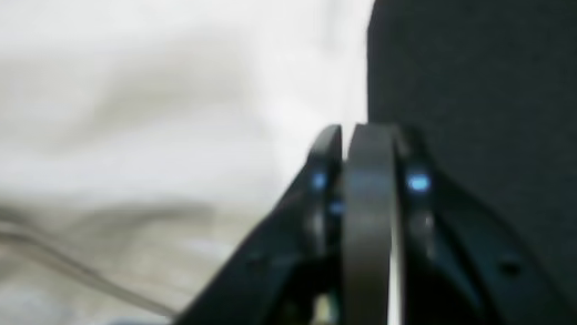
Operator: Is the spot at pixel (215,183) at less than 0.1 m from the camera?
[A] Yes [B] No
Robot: [B] No
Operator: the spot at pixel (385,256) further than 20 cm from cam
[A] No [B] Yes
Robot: [A] No
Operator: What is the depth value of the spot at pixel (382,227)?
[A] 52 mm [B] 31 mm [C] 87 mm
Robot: [C] 87 mm
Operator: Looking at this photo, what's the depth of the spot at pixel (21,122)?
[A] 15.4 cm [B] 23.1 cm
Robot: [A] 15.4 cm
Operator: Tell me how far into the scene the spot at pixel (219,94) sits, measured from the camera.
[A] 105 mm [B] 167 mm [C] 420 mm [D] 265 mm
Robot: [B] 167 mm
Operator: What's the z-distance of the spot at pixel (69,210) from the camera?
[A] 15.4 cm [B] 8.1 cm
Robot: [A] 15.4 cm
